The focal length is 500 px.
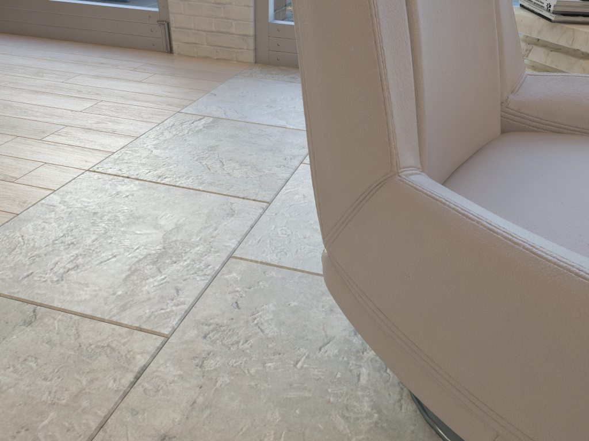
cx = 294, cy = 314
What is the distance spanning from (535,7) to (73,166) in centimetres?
174

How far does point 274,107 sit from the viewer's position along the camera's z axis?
7.98 ft

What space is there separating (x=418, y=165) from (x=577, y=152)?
44 cm

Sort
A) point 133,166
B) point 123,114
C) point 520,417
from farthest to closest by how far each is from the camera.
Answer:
1. point 123,114
2. point 133,166
3. point 520,417

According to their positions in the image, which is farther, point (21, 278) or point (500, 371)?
point (21, 278)

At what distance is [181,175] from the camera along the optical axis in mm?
1806

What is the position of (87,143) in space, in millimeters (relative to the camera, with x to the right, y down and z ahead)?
(-828, -682, 2002)

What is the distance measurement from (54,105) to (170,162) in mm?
882

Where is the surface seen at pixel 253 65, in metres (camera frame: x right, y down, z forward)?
(-0.24, -1.50, 3.03)

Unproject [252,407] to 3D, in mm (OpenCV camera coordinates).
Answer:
(-83, 186, 995)

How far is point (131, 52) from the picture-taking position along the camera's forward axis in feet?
10.4

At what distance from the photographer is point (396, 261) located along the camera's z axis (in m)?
0.65

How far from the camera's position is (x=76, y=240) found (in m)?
1.45

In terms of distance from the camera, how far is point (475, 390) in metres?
0.60

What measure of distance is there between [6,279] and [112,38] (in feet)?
8.61

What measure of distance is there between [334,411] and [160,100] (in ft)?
6.73

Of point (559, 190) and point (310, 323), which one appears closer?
point (559, 190)

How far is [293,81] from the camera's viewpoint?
279 centimetres

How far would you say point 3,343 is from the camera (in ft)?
3.64

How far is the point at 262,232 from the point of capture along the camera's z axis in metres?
1.52

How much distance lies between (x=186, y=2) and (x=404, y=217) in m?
2.98

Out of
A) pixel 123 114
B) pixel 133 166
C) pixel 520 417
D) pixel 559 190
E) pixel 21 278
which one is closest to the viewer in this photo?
pixel 520 417

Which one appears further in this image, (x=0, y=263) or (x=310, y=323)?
(x=0, y=263)
